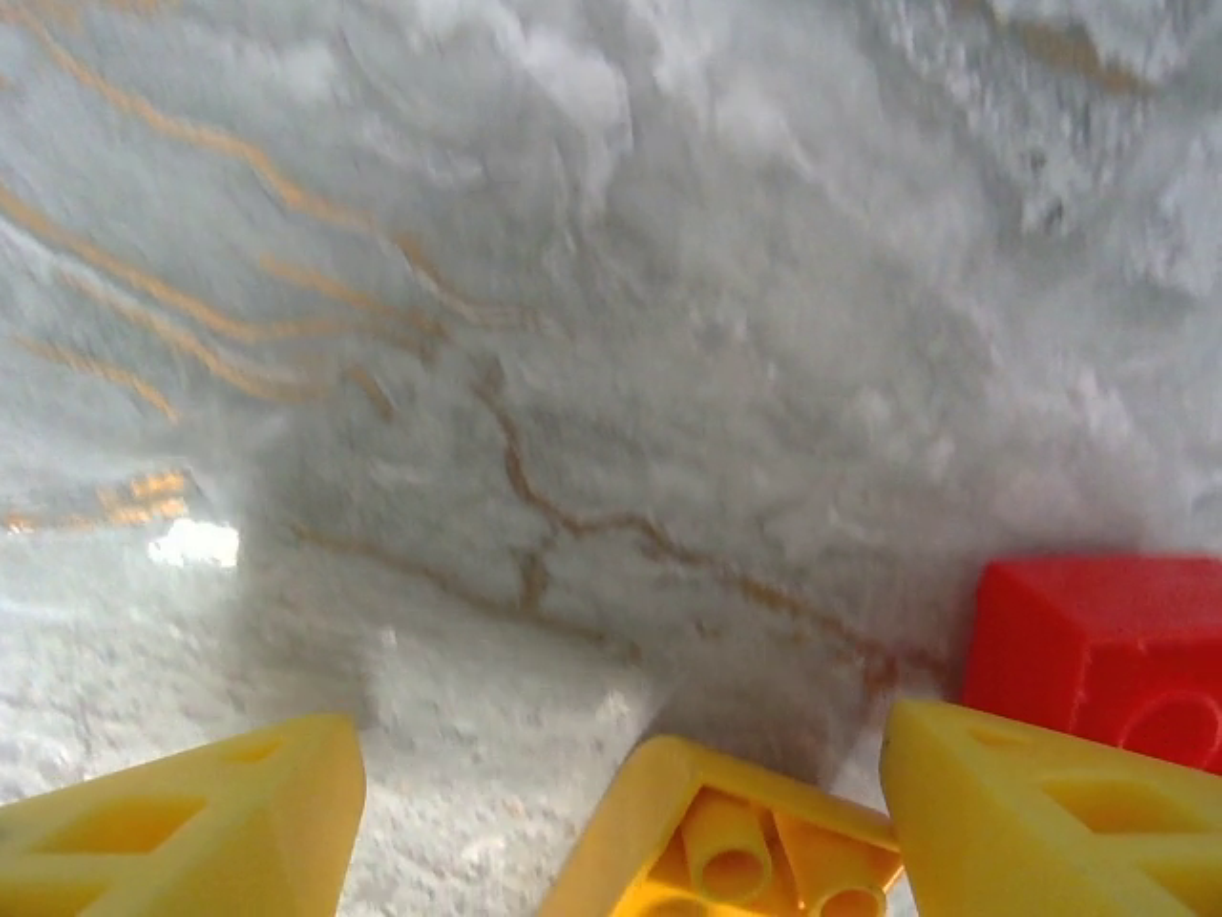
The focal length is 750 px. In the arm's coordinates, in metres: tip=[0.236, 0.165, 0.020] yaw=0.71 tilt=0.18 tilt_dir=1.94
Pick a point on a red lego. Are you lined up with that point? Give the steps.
Red lego: at (1098, 660)
Where the gripper would land: (617, 697)
Offset right in the image ≈ 0.051 m
Offset up in the image ≈ 0.016 m
Image right, in the arm's axes = (cos(yaw), sin(yaw)) = (cos(0.71), sin(0.71)) = (0.758, 0.652)
Image up, in the arm's axes = (-sin(yaw), cos(yaw)) = (-0.652, 0.758)
Move = offset right × image right + offset up × image up = 0.051 × (0.758, 0.652) + 0.016 × (-0.652, 0.758) = (0.028, 0.045) m
Target = tip + move = (0.236, 0.165) + (0.028, 0.045) = (0.264, 0.210) m
Distance to move = √(0.028² + 0.045²) = 0.053 m
Lined up (within 0.02 m)? 0.053 ≥ 0.02, so no
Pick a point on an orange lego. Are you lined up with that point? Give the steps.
Orange lego: at (736, 851)
Where the gripper would land: (617, 697)
Offset right in the image ≈ 0.014 m
Offset up in the image ≈ -0.013 m
Image right, in the arm's axes = (cos(yaw), sin(yaw)) = (cos(0.71), sin(0.71)) = (0.758, 0.652)
Image up, in the arm's axes = (-sin(yaw), cos(yaw)) = (-0.652, 0.758)
Move = offset right × image right + offset up × image up = 0.014 × (0.758, 0.652) + (-0.013) × (-0.652, 0.758) = (0.019, -0.001) m
Target = tip + move = (0.236, 0.165) + (0.019, -0.001) = (0.255, 0.164) m
Distance to move = √(0.019² + (-0.001)²) = 0.019 m
Lined up (within 0.02 m)? 0.019 < 0.02, so yes
